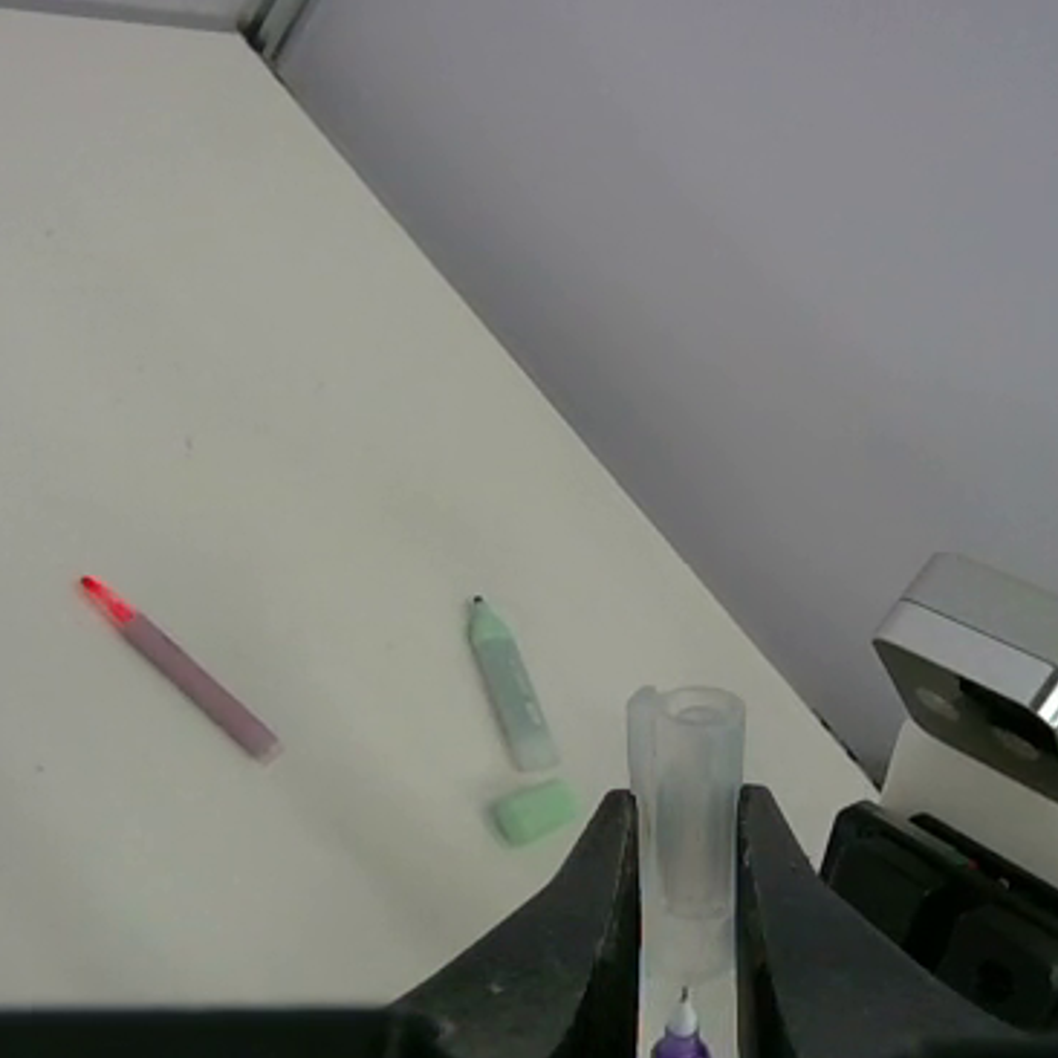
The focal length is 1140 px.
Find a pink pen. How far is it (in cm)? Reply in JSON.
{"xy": [212, 698], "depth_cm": 46.6}
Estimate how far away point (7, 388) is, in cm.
48.5
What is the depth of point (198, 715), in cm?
46.4
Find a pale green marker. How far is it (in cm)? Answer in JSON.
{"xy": [495, 651], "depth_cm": 59.4}
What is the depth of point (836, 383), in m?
0.765
